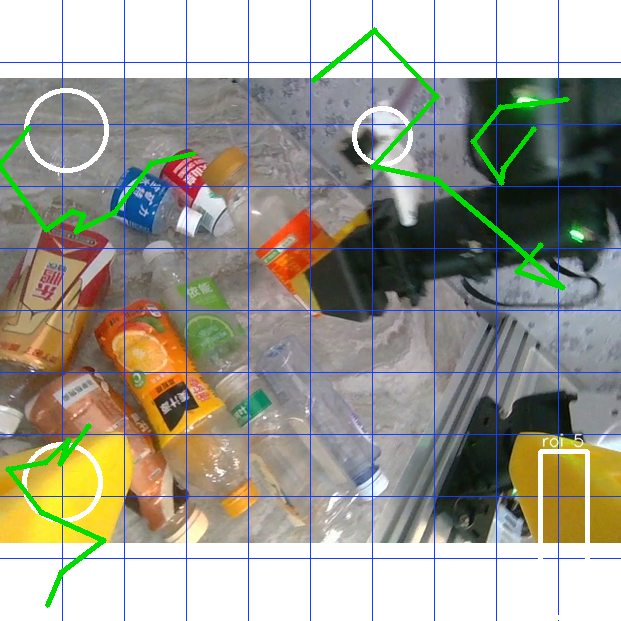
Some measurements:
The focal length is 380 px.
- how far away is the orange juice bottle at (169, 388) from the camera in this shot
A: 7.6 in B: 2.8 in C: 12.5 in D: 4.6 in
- C
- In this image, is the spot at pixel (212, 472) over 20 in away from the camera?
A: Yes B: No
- B
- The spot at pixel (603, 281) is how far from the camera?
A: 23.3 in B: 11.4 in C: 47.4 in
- A
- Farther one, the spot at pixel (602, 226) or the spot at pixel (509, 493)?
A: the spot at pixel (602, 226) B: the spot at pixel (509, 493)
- B
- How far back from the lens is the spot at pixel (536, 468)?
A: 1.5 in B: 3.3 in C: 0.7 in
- B
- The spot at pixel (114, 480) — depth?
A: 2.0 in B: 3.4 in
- B
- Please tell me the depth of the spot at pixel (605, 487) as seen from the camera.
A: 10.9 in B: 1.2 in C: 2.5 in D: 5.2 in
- C
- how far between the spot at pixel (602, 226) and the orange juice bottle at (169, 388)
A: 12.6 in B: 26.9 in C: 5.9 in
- A
